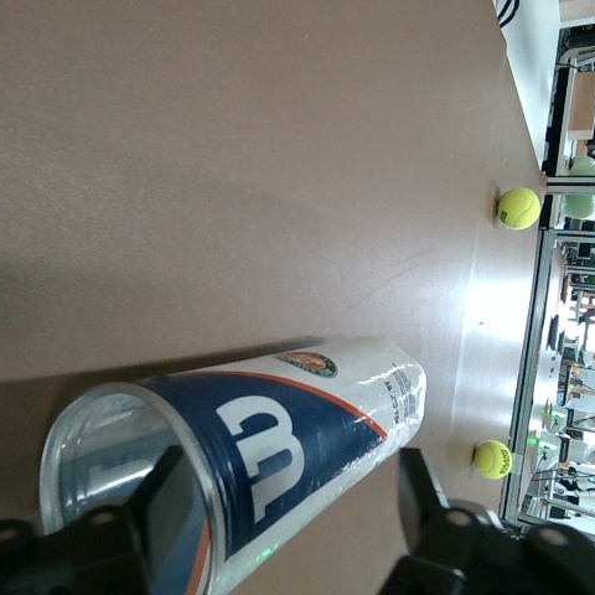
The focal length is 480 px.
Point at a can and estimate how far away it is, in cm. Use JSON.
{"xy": [278, 433], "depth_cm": 16.5}
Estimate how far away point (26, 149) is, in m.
0.14
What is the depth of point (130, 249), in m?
0.18
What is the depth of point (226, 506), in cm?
13.5
